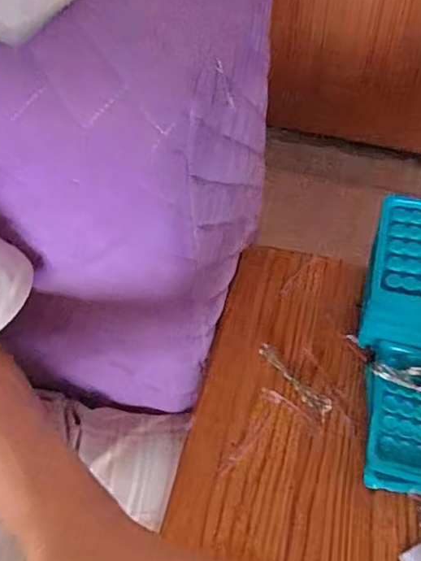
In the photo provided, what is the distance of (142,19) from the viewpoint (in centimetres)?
28.0

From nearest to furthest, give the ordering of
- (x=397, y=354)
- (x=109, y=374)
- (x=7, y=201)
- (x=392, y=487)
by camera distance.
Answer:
(x=7, y=201) < (x=392, y=487) < (x=397, y=354) < (x=109, y=374)

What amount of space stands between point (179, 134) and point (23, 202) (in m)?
0.112

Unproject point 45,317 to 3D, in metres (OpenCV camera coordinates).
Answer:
(-0.125, 0.027, 0.398)

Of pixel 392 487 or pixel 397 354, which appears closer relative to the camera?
pixel 392 487

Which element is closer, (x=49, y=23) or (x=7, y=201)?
(x=49, y=23)

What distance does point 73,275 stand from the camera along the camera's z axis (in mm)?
349

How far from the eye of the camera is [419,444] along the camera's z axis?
35.6 cm

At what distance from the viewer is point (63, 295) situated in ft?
1.207

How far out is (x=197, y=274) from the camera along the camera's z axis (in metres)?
0.348

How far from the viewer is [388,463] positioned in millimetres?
351

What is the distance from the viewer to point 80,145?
0.274m

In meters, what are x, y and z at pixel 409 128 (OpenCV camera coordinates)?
(0.524, -0.400, 1.284)

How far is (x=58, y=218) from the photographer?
12.46 inches

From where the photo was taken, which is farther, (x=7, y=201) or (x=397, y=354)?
(x=397, y=354)

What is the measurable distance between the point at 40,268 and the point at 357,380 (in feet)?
0.821

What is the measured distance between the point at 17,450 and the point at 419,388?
26.9 cm

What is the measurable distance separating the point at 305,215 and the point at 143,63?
1.038 metres

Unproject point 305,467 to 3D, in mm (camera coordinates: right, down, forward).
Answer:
(70, 134, 376)

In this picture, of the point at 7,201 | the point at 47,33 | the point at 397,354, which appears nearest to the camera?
the point at 47,33

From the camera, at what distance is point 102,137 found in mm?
267

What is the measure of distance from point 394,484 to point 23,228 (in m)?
0.300

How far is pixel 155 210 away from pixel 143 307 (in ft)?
0.274
